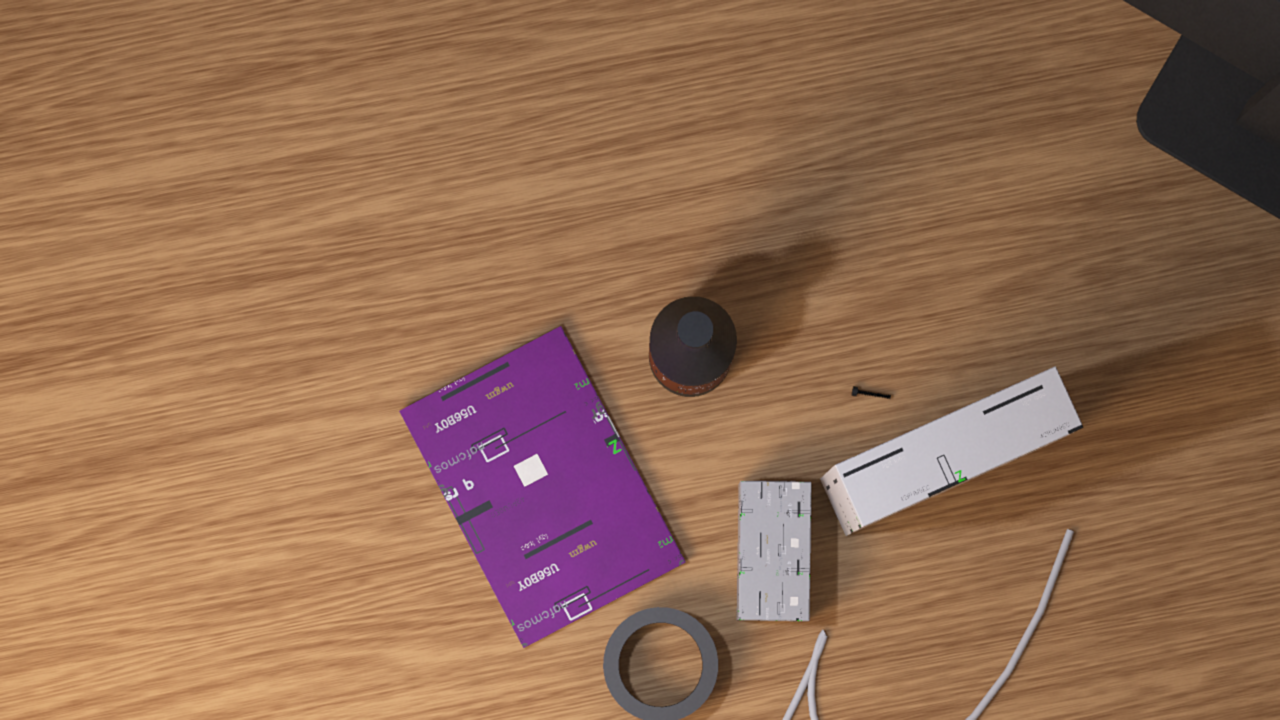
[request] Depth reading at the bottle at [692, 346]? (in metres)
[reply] 3.37
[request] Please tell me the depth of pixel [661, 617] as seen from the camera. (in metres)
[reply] 3.60
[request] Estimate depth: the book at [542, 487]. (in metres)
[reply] 3.64
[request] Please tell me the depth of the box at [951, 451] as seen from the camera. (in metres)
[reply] 3.39
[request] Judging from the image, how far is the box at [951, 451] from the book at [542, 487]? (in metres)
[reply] 0.43
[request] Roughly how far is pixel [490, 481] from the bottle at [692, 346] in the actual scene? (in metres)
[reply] 0.35
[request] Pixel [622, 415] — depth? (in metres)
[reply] 3.66
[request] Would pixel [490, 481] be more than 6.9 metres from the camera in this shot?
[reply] no
